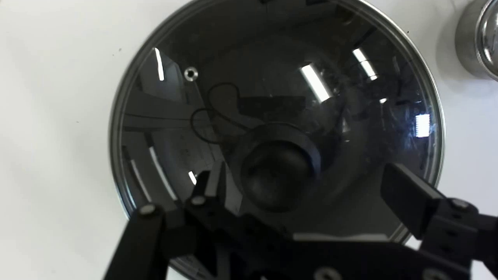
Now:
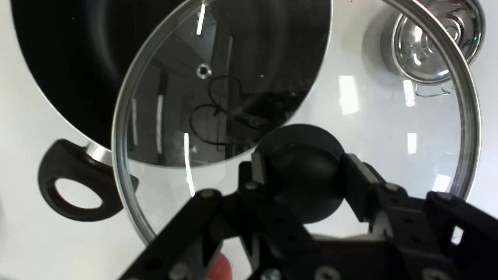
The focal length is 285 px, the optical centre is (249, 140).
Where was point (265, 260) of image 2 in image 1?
on the gripper
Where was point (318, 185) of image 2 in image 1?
moved
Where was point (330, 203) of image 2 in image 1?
moved
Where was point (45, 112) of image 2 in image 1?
hidden
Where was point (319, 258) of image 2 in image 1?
on the gripper
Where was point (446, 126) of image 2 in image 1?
out of view
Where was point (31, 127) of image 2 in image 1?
hidden
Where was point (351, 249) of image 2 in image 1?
on the gripper
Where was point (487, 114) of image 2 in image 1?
out of view
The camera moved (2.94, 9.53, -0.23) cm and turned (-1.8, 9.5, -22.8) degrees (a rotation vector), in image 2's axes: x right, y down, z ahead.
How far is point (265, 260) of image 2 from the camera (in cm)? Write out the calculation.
Match in image 1: it moves with the camera, so can't triangulate
Depth ~ 10.2 cm
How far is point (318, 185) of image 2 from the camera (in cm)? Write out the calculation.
Match in image 1: it moved, so can't triangulate
Depth ~ 15.1 cm
